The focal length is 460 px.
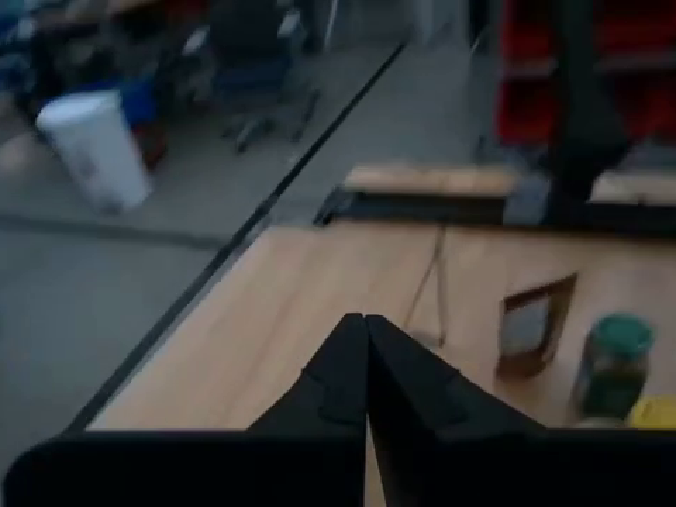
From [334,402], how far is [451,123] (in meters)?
3.001

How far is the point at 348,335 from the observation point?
0.092 meters

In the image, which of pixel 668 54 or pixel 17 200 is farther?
pixel 17 200

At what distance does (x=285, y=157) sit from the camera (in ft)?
9.475

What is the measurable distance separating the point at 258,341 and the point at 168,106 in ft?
14.012

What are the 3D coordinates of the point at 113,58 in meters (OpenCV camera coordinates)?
(-1.544, -1.339, 3.076)

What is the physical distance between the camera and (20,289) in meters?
2.208

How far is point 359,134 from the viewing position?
9.745 feet

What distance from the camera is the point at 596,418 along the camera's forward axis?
41.7 cm

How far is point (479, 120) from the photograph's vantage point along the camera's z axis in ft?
9.278

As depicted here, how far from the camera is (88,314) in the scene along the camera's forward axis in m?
1.954

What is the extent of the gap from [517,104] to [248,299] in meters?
1.798

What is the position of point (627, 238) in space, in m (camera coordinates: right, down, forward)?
(0.388, -0.020, 0.619)

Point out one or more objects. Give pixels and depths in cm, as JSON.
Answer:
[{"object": "framed card", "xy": [531, 324], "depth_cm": 43.1}]

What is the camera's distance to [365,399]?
2.64 inches

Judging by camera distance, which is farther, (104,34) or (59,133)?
(104,34)

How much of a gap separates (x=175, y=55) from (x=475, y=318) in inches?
151.31

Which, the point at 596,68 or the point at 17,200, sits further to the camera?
the point at 17,200
